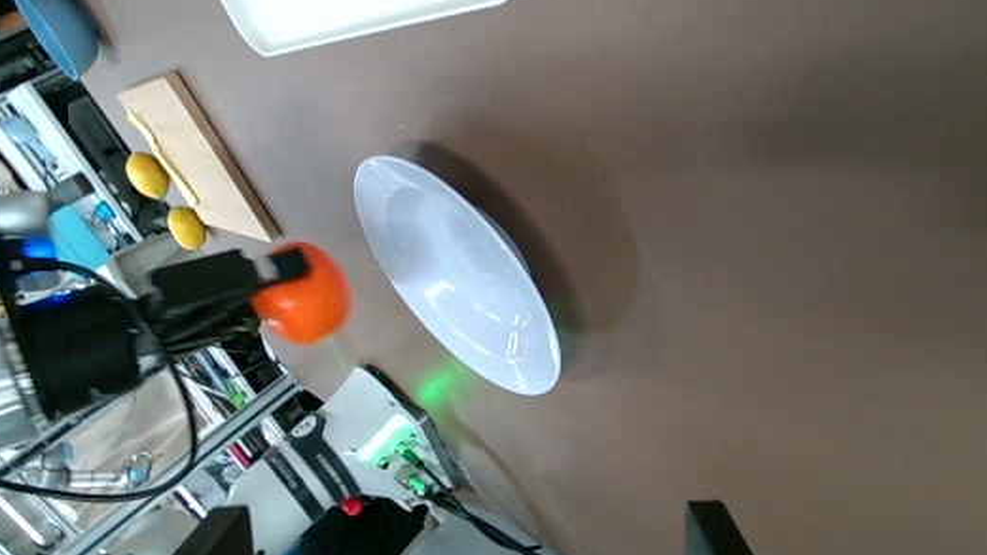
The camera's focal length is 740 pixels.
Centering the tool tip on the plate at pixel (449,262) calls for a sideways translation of 4.2 cm left.
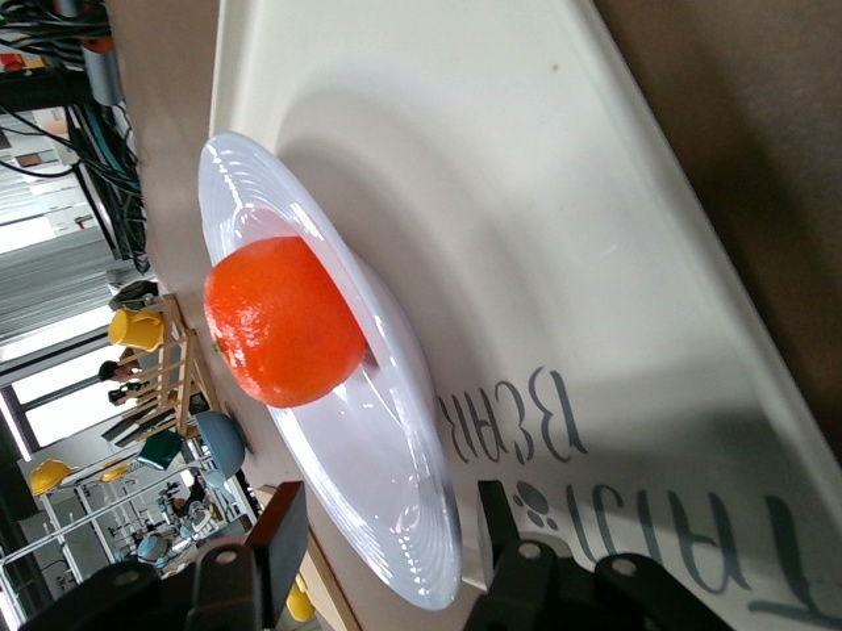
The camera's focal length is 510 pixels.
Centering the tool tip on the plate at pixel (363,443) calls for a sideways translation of 2.1 cm left.
